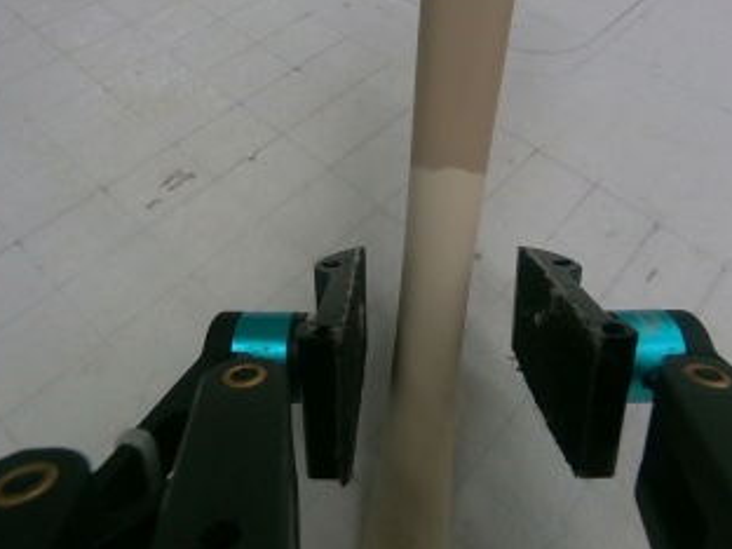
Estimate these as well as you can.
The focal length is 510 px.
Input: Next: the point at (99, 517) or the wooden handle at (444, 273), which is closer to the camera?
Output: Going with the point at (99, 517).
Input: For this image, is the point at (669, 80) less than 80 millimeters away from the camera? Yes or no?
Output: no
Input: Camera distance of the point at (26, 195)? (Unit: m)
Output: It's roughly 0.138 meters from the lens.
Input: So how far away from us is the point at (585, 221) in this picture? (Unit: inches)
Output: Looks like 5.3 inches.
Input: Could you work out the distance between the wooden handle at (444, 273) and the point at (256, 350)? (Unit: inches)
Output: Approximately 1.3 inches.
